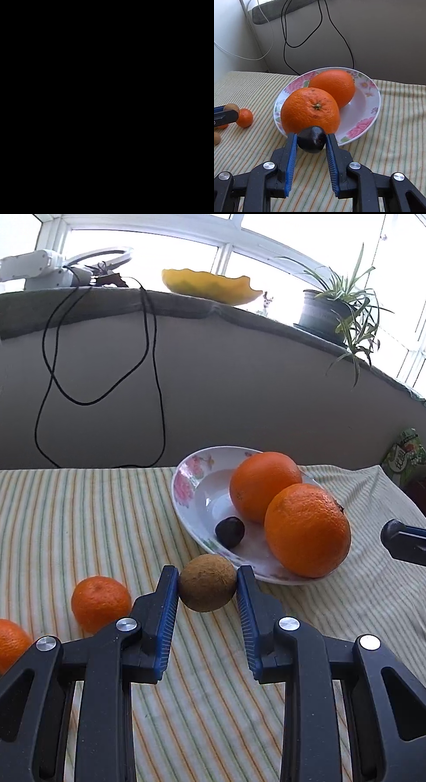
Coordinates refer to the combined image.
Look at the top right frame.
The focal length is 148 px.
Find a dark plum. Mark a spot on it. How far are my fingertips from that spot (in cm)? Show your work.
Where the fingertips would meet: pixel (310, 141), depth ≈ 12.9 cm
Dark plum: pixel (311, 139), depth ≈ 11.1 cm
Forward = object depth - fingertip depth = 11.1 - 12.9 = -1.8 cm
Right of the fingertips ≈ 0.1 cm
Down from the fingertips ≈ -0.6 cm
Straight-line distance = √(forward² + right² + down²) = √((-1.8)² + 0.1² + (-0.6)²) = 1.9 cm
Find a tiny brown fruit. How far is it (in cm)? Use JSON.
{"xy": [215, 138], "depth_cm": 25.5}
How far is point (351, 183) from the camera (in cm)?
6.8
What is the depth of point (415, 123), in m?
0.191
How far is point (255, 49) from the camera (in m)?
0.634
